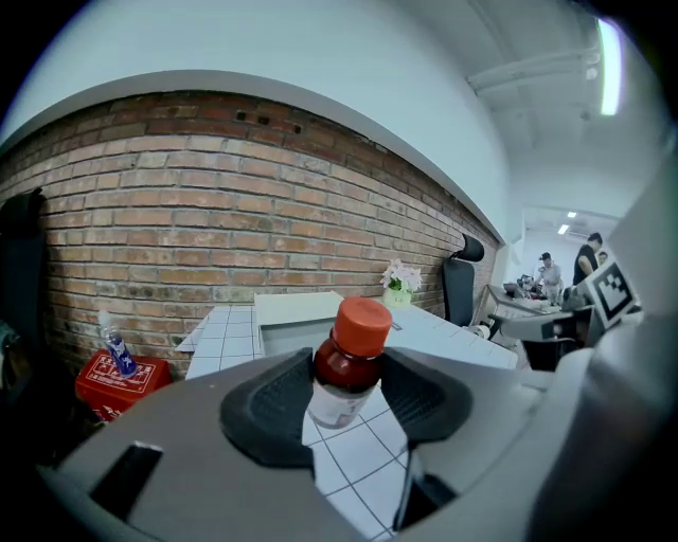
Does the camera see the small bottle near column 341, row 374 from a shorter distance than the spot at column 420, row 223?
yes

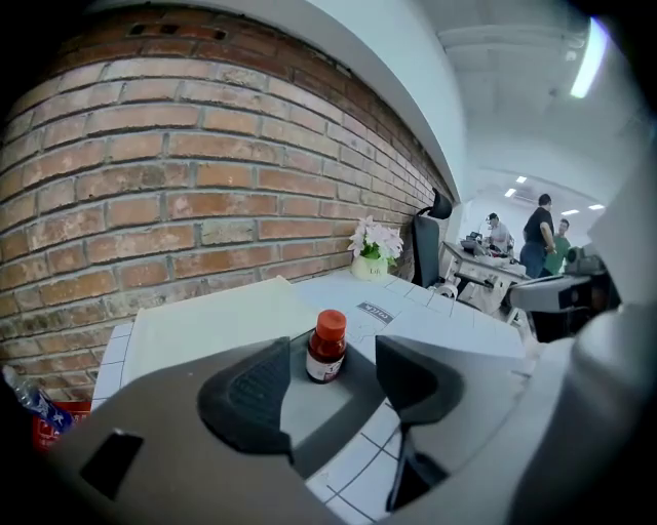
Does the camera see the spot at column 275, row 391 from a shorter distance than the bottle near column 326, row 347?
yes

